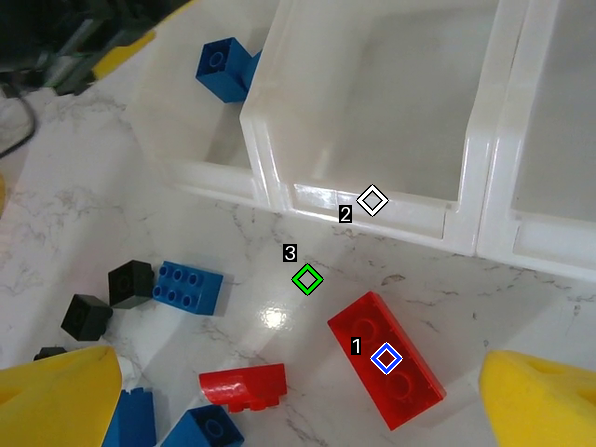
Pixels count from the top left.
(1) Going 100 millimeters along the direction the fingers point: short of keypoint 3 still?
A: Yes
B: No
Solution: A
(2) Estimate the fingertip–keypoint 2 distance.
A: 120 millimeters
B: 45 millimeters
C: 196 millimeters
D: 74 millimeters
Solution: A
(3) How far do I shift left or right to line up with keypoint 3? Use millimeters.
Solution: 5 millimeters to the right.
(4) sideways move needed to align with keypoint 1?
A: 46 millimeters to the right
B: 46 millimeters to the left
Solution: A
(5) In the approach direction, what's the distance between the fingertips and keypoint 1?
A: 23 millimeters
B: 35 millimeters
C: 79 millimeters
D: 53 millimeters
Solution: C
